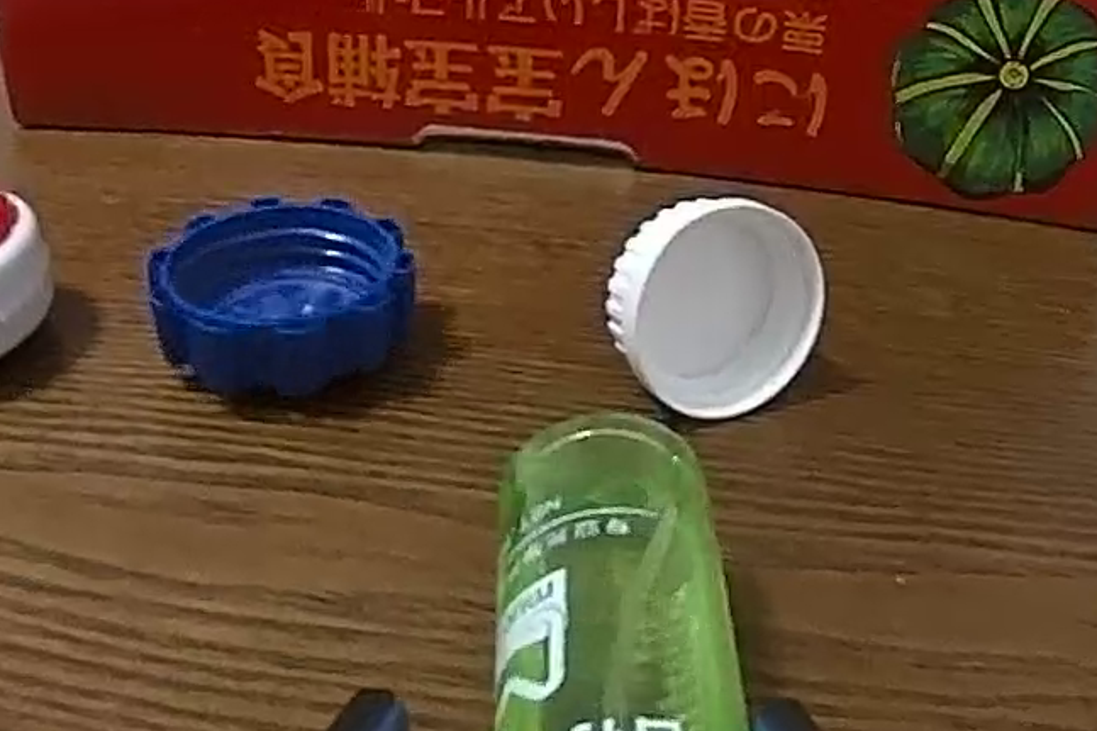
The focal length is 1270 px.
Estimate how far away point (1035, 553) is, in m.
0.211
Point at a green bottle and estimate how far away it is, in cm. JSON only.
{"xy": [618, 694], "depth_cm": 12.7}
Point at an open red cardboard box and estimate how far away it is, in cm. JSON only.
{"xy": [577, 70], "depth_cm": 31.6}
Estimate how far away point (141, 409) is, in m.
0.234
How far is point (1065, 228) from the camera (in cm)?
32.0
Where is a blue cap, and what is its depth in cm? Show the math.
Location: (282, 302)
Endpoints: (148, 298), (416, 298)
Size in the image = 416 − 148 = 268 px
True size ≈ 5.1 cm
Depth = focal length × true size / size in the image = 1270 × 5.1 / 268 = 24.2 cm
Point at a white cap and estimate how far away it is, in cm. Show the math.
Location: (721, 307)
Endpoints: (714, 197), (714, 421)
Size in the image = 421 − 197 = 224 px
True size ≈ 4.3 cm
Depth = focal length × true size / size in the image = 1270 × 4.3 / 224 = 24.4 cm
